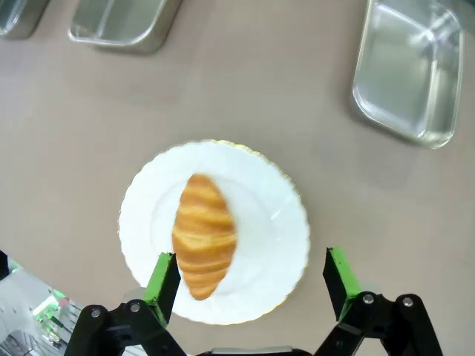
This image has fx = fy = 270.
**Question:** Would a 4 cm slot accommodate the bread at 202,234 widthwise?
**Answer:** no

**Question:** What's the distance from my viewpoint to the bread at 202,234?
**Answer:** 10.6 in

